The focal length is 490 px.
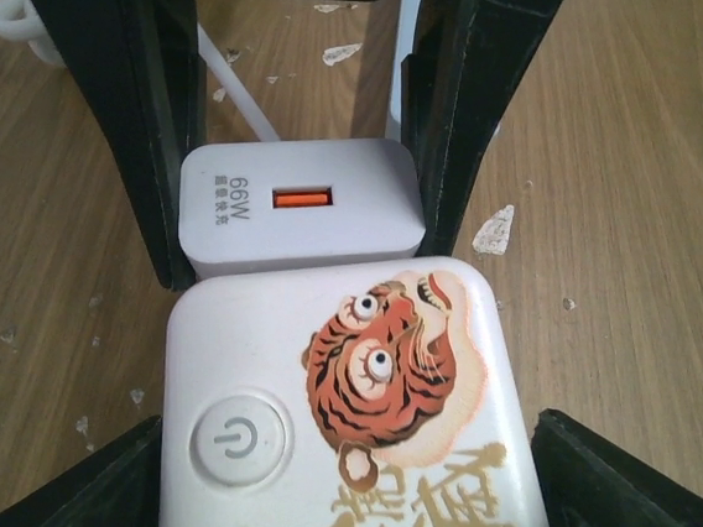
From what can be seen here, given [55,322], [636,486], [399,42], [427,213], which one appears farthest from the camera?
[399,42]

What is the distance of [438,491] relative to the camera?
6.8 cm

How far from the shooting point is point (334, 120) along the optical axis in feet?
0.71

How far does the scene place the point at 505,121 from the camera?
0.742 feet

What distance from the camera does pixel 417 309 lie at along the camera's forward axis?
80 millimetres

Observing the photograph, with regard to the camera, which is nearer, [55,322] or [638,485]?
[638,485]

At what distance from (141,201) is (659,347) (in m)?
0.18

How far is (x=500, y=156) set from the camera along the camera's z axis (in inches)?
8.53

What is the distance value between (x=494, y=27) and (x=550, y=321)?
128 mm

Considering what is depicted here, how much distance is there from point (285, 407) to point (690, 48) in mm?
305

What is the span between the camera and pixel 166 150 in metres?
0.09

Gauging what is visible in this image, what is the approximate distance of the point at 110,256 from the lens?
179 millimetres

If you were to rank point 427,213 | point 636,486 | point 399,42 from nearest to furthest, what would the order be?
point 636,486 → point 427,213 → point 399,42

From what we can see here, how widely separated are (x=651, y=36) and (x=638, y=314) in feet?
0.57

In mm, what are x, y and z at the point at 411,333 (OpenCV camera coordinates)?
(10, 11, 78)

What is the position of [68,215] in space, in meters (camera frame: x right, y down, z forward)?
(-0.109, -0.018, 0.186)

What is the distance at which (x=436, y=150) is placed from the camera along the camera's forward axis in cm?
9.4

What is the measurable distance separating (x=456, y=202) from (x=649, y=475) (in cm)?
5.7

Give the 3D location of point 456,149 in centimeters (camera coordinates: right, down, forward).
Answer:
(2.0, -2.2, 9.3)

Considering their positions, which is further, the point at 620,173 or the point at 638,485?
the point at 620,173

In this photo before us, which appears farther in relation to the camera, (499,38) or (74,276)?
(74,276)

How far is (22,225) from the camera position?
18.2 centimetres

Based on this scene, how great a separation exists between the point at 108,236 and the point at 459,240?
13.6 cm
